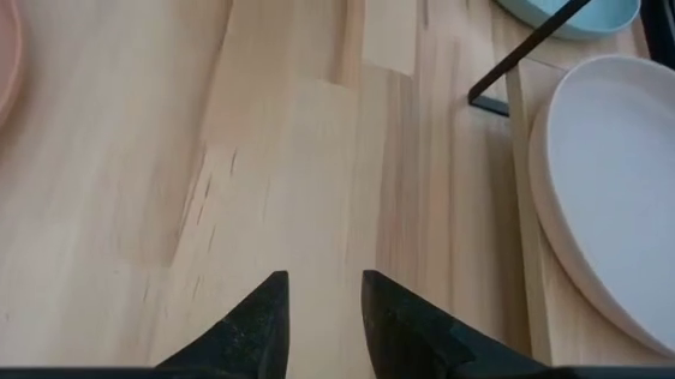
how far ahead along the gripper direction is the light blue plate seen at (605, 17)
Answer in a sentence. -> The axial distance from the jaws to the light blue plate is 30.0 centimetres.
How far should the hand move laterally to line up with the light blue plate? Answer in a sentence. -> Measured sideways from the fingers, the position of the light blue plate is 27.4 centimetres to the right.
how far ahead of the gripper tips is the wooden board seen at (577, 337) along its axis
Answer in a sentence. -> Depth-wise, along the approach, the wooden board seen at (577, 337) lies in front of the fingers by 6.7 centimetres.
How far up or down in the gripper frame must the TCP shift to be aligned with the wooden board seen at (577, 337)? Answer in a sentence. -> In the eye-in-hand camera, the up/down gap between the gripper's aim and the wooden board seen at (577, 337) is 7.0 centimetres down.
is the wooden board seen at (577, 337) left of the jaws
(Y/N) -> N.
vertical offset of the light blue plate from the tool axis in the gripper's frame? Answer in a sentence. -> Relative to where the jaws point in the wrist view, the light blue plate is 10.4 centimetres up.
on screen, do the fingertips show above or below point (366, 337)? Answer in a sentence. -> In the photo, the fingertips are above point (366, 337).
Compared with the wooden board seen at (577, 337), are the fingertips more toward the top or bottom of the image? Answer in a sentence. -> The fingertips are closer to the top edge than the wooden board seen at (577, 337).
